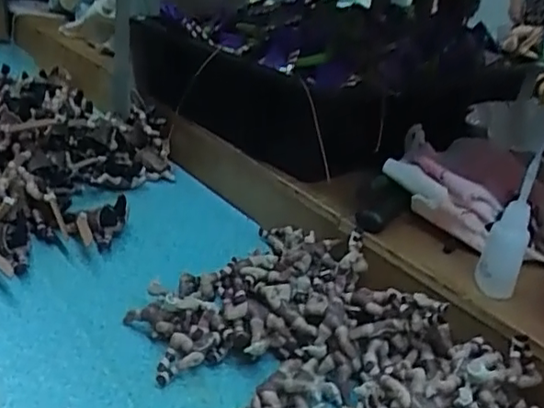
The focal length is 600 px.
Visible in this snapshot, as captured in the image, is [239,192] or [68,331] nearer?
[68,331]

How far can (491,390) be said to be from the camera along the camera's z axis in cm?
36.3

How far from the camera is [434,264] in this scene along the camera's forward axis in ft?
1.535

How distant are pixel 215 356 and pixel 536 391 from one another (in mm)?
208

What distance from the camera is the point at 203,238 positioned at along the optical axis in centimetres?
56.2

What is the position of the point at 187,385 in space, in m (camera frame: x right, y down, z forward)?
(-0.056, 0.120, 0.396)

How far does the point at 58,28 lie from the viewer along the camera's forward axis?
938mm

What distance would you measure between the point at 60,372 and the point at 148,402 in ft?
0.210

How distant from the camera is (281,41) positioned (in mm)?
652

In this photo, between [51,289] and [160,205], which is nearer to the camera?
[51,289]

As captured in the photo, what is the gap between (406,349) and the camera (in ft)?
1.392

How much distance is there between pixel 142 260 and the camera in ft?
1.714

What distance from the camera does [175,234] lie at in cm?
56.7

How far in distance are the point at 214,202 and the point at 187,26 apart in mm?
201

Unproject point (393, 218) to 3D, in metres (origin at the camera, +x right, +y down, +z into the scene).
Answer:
(0.101, 0.012, 0.509)

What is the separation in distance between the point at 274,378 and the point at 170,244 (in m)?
0.210

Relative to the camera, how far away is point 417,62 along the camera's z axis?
0.643 metres

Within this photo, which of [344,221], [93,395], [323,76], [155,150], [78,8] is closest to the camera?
[93,395]

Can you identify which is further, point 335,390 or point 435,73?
point 435,73

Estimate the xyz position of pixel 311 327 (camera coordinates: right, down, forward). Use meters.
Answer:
(0.027, 0.085, 0.417)

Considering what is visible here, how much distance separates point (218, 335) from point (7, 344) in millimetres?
143

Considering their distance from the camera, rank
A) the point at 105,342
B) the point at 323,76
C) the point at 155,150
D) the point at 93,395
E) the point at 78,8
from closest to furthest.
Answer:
1. the point at 93,395
2. the point at 105,342
3. the point at 323,76
4. the point at 155,150
5. the point at 78,8

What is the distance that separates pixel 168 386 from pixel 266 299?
0.091 metres
